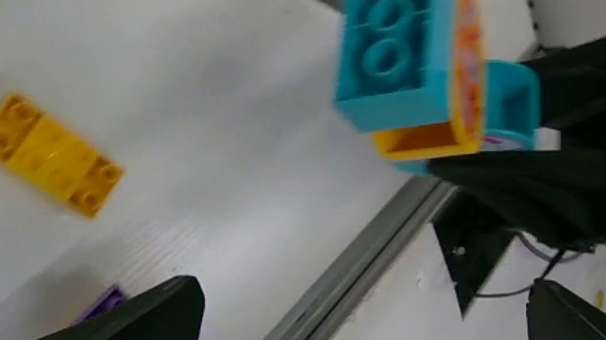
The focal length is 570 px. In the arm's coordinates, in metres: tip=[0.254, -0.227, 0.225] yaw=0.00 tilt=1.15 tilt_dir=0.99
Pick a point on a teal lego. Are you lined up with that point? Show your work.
Teal lego: at (396, 50)
Going straight down, the gripper lands at: (36, 257)
Offset right in the image ~ 0.024 m
Offset up in the image ~ 0.070 m
Image right, in the arm's axes = (cos(yaw), sin(yaw)) = (cos(0.00), sin(0.00)) = (1.000, 0.000)
Image up, in the arm's axes = (-sin(yaw), cos(yaw)) = (0.000, 1.000)
Move = offset right * image right + offset up * image up = 0.024 * (1.000, 0.000) + 0.070 * (0.000, 1.000) = (0.024, 0.070) m
Goal = tip + move = (0.254, -0.227) + (0.024, 0.070) = (0.278, -0.157) m
Length of the move = sqrt(0.024**2 + 0.070**2) = 0.074 m
Lined up (within 0.02 m)? 0.074 >= 0.02, so no
